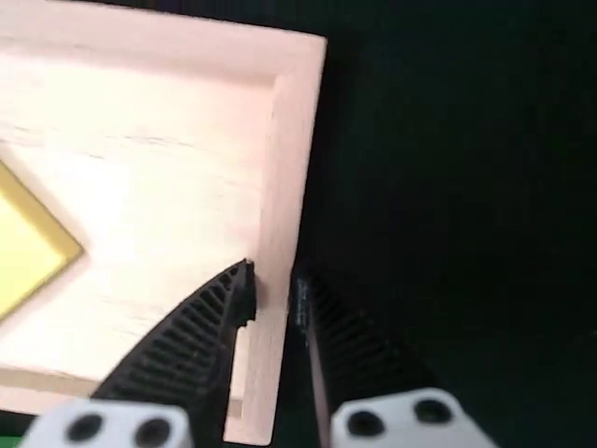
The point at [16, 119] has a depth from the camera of 13 cm.
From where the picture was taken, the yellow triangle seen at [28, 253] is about 13 cm away.
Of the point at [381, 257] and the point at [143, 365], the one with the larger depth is the point at [381, 257].
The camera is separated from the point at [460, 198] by 12 cm.
